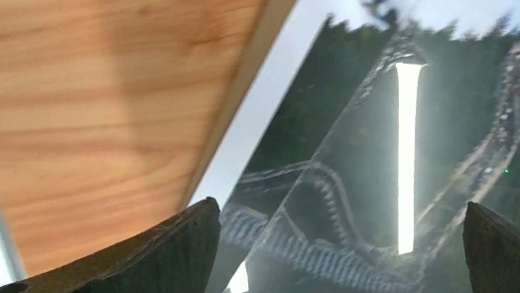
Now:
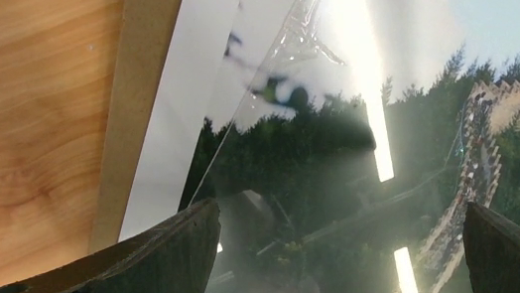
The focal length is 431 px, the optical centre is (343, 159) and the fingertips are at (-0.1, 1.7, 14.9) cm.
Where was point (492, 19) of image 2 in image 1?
out of view
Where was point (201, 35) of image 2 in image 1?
out of view
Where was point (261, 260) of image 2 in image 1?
[339, 138]
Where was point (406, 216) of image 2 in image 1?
[449, 137]
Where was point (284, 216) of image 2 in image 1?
[363, 106]
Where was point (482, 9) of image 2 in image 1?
out of view
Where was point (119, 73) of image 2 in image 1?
out of view
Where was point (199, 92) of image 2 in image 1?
out of view
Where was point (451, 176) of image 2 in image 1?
[488, 113]
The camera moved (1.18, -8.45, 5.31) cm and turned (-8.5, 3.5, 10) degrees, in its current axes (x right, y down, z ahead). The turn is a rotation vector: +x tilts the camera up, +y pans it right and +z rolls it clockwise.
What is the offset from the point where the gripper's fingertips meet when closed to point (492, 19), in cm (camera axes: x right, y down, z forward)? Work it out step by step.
In image 1: out of view, so can't triangulate
Depth by eye ≈ 17.2 cm
Right of the camera = (x - centre x) × depth / focal length = (492 - 343) × 17.2 / 431 = 5.9 cm
Down from the camera = (y - centre y) × depth / focal length = (19 - 159) × 17.2 / 431 = -5.6 cm
From the fingertips = (right, down, depth) - fingertips = (5.9, -5.6, 17.2) - (-0.1, 1.7, 14.9) = (6.0, -7.3, 2.3) cm
Would the fingertips close on that exact spot? no
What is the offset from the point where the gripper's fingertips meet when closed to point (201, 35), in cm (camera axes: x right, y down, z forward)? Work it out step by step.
In image 1: out of view, so can't triangulate
Depth by eye ≈ 13.5 cm
Right of the camera = (x - centre x) × depth / focal length = (201 - 343) × 13.5 / 431 = -4.4 cm
Down from the camera = (y - centre y) × depth / focal length = (35 - 159) × 13.5 / 431 = -3.9 cm
From the fingertips = (right, down, depth) - fingertips = (-4.4, -3.9, 13.5) - (-0.1, 1.7, 14.9) = (-4.3, -5.6, -1.4) cm
Would the fingertips close on that exact spot? no
